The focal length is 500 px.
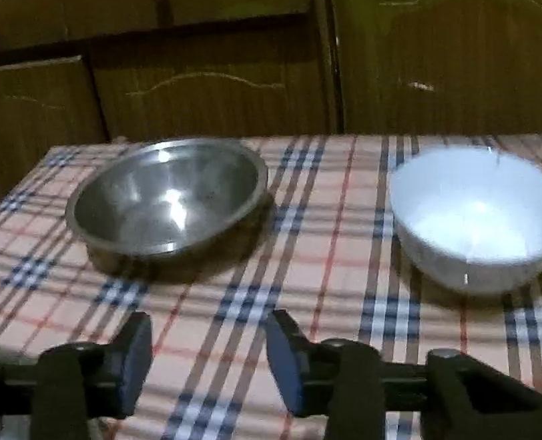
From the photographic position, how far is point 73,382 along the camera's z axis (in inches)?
3.02

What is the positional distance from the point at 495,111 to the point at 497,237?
315 millimetres

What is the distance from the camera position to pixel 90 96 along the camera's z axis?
0.734 metres

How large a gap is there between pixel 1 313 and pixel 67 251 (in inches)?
3.35

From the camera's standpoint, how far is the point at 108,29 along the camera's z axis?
0.643m

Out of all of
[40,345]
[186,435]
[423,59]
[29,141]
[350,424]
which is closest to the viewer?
[350,424]

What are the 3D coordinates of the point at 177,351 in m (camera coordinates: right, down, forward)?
(-0.059, 0.086, 0.314)

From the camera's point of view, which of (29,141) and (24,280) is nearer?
(24,280)

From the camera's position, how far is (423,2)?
53.8cm

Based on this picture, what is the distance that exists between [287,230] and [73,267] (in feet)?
0.596

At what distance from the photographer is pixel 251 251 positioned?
1.272 feet

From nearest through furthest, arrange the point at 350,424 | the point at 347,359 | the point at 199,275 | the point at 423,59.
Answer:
the point at 350,424, the point at 347,359, the point at 199,275, the point at 423,59

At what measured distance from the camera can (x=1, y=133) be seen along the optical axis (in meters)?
0.828

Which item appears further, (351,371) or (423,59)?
(423,59)

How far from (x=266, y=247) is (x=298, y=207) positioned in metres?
0.057

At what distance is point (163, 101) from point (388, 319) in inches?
20.58

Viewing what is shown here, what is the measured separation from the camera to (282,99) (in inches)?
26.33

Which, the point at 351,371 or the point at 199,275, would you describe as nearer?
the point at 351,371

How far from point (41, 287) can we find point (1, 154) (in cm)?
61.8

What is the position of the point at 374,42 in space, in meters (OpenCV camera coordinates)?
(0.133, -0.219, 0.584)

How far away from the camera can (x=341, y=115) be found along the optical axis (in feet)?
2.168

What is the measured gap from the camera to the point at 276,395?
0.918 feet

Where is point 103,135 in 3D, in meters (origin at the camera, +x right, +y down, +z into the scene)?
(-0.274, -0.139, 0.776)
